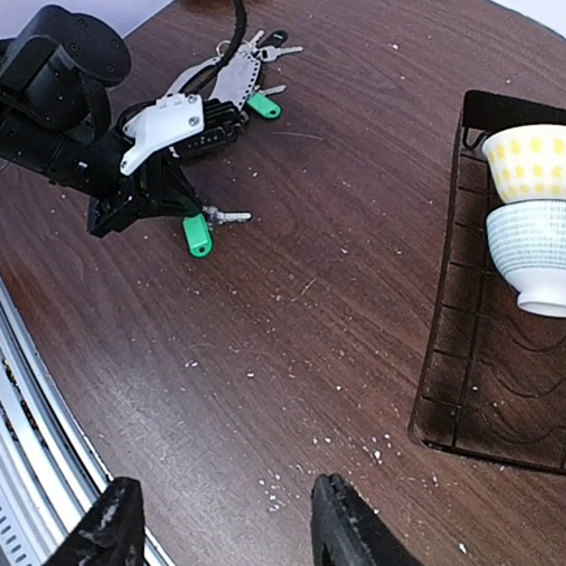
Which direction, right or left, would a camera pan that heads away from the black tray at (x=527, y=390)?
Left

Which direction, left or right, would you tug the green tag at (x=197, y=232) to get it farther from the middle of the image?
Left

